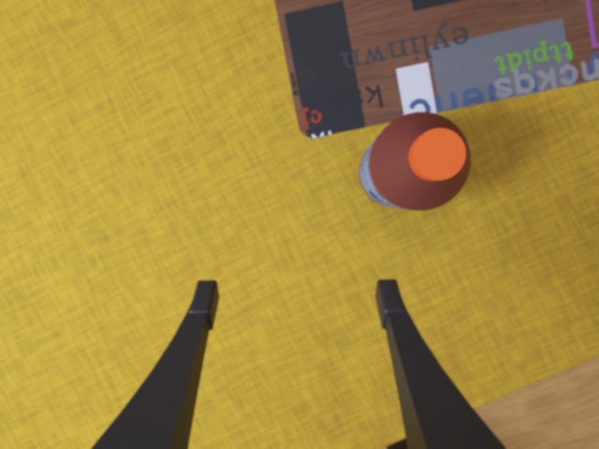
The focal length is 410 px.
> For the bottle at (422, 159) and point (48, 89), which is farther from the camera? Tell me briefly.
Point (48, 89), by depth.
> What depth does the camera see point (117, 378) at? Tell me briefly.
0.426 m or so.
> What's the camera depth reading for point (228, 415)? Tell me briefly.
Point (228, 415) sits about 0.421 m away.
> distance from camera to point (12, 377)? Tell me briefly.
0.434 m or so.
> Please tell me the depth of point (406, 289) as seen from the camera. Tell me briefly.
It's 0.400 m away.
